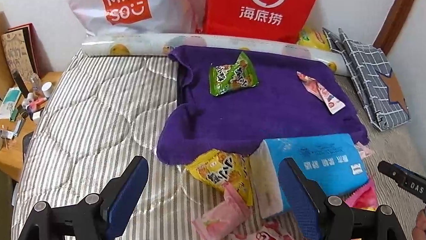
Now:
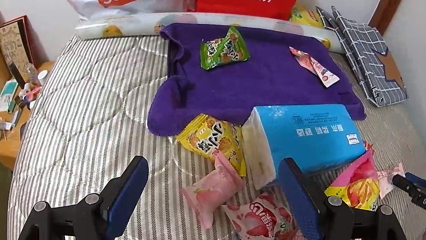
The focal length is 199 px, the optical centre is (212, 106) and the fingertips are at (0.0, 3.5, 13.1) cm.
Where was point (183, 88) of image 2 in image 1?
[192, 115]
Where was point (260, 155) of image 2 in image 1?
[268, 186]
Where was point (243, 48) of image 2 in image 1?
[252, 74]
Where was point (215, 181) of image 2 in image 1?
[224, 212]
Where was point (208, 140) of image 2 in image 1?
[219, 172]
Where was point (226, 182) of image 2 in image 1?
[234, 213]
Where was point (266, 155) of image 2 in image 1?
[273, 186]
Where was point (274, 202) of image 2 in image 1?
[279, 230]
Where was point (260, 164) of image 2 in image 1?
[267, 195]
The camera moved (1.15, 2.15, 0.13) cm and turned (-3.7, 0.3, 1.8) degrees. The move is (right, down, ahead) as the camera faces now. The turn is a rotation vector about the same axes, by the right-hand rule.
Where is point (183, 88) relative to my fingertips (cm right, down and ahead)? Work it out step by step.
In image 1: (192, 115)
Lens distortion: small
With the camera's turn undone = (192, 115) rotated by (3.7, -0.3, -1.8) degrees = (191, 103)
Disparity in y = 103 − 88 = 15 px
Pixels from centre = 103 − 106 = -3 px
Depth = (focal length × move down − pixels from centre × move ahead) ÷ disparity = (199 × 2.15 − (-3) × 0.13) ÷ 15 = (427.85 − (-0.39)) ÷ 15 = 428.24 ÷ 15 = 28.5 cm
Right of the camera = (x − centre x) × depth ÷ focal length = (183 − 212) × 28.5 ÷ 199 = -4.2 cm
Down from the camera = (y − centre y) × depth ÷ focal length = (88 − 106) × 28.5 ÷ 199 = -2.6 cm
From the fingertips = (right, down, depth) − fingertips = (-4.2, -2.6, 28.5) − (0.0, 3.5, 13.1) = (-4.2, -6.1, 15.4) cm
Between the fingers? no
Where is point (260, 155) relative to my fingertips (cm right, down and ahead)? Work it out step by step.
In image 1: (268, 186)
Lens distortion: too large to triangulate
Depth by eye ≈ 20.8 cm
Right of the camera ≈ 5.3 cm
Down from the camera ≈ 5.4 cm
From the fingertips = (right, down, depth) − fingertips = (5.3, 5.4, 20.8) − (0.0, 3.5, 13.1) = (5.3, 1.9, 7.7) cm
Between the fingers? no
